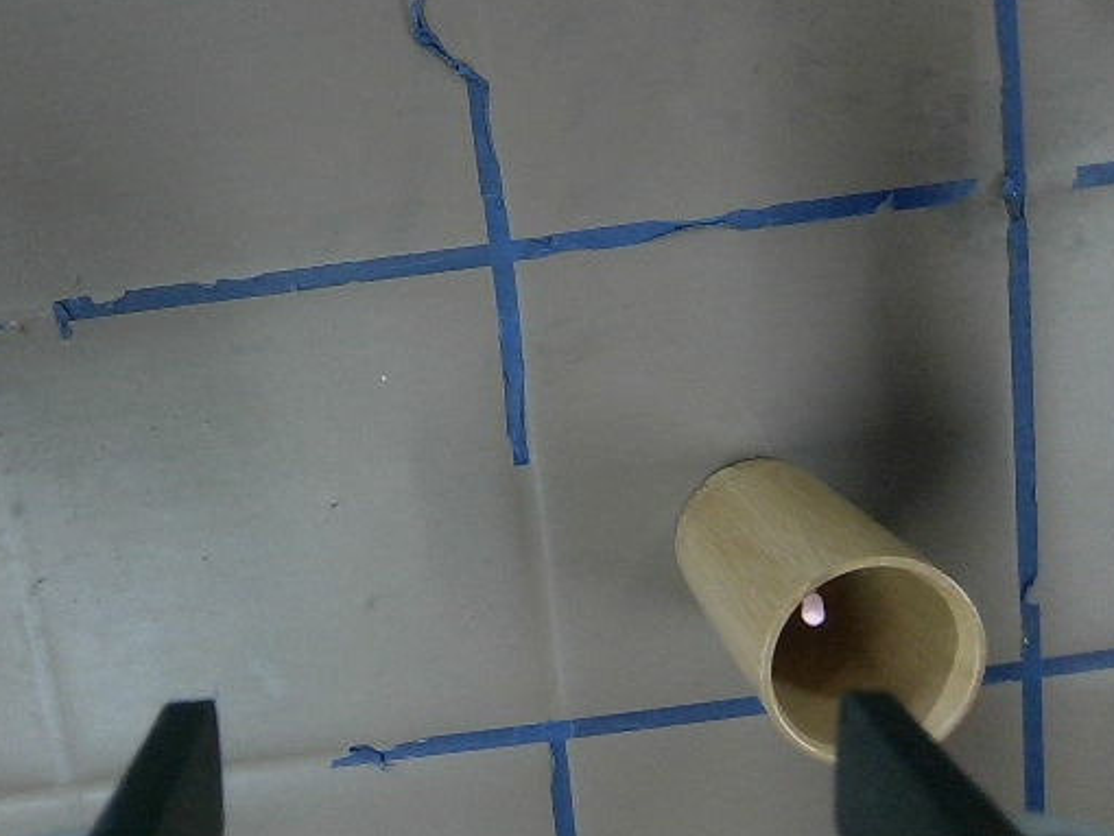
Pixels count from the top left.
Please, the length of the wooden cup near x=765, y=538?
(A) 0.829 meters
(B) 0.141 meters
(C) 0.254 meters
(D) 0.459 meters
B
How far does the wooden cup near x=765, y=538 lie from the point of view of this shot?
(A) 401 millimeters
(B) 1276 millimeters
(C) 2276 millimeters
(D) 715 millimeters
A
